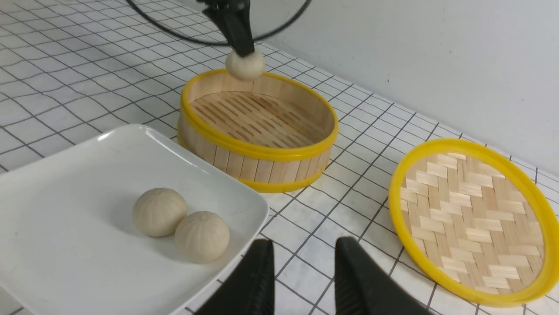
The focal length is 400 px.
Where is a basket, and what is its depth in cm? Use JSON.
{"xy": [259, 124], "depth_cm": 58.3}
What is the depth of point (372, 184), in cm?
56.8
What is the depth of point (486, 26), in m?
0.68
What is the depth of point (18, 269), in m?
0.35
